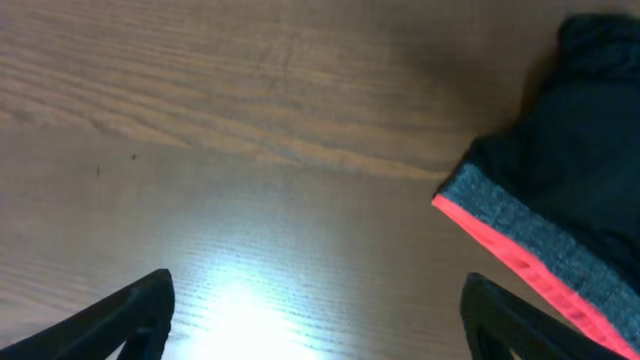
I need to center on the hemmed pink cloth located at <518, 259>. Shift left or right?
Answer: Right.
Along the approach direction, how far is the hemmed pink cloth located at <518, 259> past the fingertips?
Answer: 0.156 m.
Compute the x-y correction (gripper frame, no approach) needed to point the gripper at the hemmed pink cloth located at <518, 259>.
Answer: Right by 0.175 m / down by 0.110 m.
